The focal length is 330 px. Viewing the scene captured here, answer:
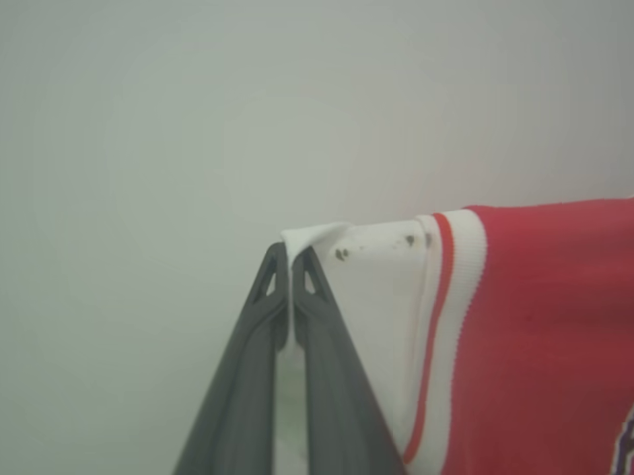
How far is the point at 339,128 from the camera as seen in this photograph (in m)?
0.21

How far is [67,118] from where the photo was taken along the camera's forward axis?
0.618 feet

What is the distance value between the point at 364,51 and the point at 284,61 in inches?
2.01

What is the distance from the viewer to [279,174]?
0.676 feet

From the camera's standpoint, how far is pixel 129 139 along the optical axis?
0.20 m

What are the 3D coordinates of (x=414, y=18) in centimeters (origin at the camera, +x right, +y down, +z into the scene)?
(6.3, -14.1, 20.3)

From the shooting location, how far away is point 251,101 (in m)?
0.20

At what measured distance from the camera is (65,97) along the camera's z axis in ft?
0.61

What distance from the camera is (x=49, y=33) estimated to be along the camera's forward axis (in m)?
0.18

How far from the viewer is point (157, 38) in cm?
18.8

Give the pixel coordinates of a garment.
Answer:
(546, 317)

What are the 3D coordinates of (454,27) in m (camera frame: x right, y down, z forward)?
(0.090, -0.138, 0.206)

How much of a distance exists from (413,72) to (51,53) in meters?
0.23

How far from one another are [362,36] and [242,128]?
0.10 meters

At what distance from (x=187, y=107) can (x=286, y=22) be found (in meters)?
0.08
